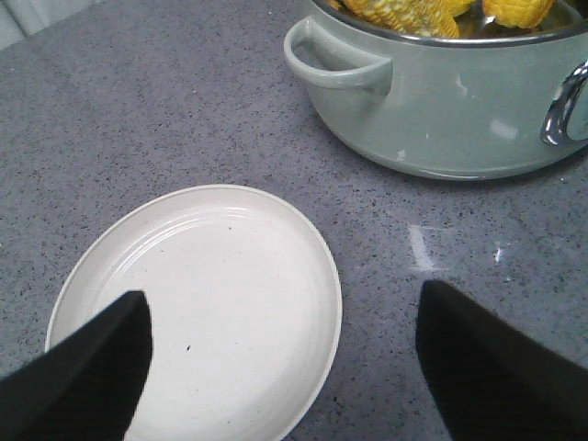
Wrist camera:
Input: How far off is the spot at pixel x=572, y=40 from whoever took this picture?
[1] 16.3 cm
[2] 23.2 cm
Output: [2]
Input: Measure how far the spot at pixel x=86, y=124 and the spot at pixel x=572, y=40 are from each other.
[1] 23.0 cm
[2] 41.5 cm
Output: [2]
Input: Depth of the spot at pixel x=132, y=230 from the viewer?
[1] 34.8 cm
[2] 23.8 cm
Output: [1]
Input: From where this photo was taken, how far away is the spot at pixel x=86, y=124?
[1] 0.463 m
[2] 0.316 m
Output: [1]
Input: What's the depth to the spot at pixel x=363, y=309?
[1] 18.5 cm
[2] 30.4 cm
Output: [2]
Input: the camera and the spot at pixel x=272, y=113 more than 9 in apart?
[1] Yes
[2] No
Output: [1]
